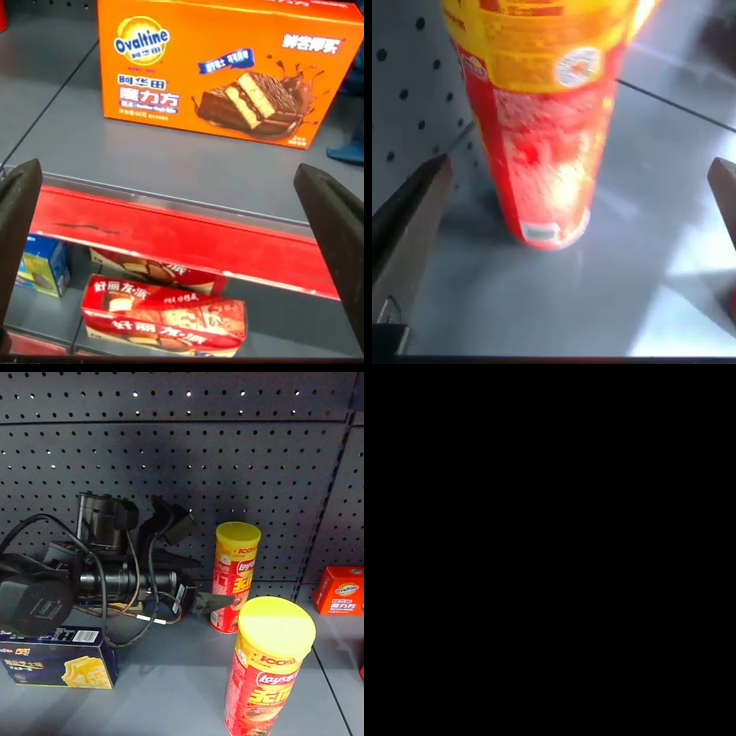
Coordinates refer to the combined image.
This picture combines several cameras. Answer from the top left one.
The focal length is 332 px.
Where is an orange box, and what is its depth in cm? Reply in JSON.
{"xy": [230, 70], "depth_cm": 24.3}
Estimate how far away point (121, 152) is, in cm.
26.9
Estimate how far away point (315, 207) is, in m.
0.108
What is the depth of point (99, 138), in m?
0.280
